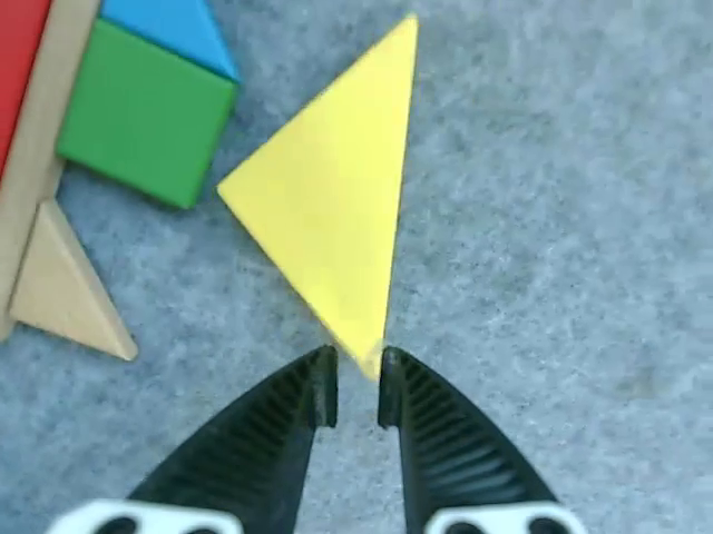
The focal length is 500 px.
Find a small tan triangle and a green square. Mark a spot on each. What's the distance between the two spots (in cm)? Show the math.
Small tan triangle: pixel (61, 289), depth ≈ 13.7 cm
Green square: pixel (146, 110), depth ≈ 12.7 cm
Gap in the image plane ≈ 5.3 cm
Depth gap = 13.7 - 12.7 = 1.0 cm
Distance = √(gap in the image plane² + depth gap²) = √(5.3² + 1.0²) = 5.4 cm
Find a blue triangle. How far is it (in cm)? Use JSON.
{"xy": [167, 29], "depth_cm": 12.2}
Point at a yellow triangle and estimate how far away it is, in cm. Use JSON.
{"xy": [328, 195], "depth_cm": 13.4}
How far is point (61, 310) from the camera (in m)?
0.14
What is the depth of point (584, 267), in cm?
15.3
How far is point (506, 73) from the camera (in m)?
0.14
